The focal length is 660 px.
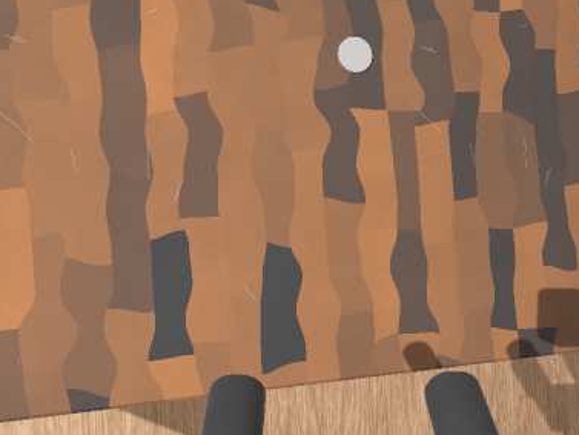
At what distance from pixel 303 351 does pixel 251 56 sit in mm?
167

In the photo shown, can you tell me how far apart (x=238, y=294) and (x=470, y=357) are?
0.479 ft

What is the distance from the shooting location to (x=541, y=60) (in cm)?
41.3

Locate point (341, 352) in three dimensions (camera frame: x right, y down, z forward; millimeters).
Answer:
(30, 77, 373)

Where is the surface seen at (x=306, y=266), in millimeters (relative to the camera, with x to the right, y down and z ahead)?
(10, 28, 370)

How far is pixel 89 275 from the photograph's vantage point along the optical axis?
343 mm

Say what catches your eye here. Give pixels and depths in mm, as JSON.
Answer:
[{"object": "coin", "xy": [355, 54], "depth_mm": 381}]

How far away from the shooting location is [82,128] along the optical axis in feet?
1.133

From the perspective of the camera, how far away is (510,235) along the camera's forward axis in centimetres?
40.2

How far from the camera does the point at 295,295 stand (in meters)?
0.368

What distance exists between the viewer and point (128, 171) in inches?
13.77

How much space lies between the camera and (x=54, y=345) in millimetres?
338

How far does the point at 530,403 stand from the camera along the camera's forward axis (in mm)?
1410
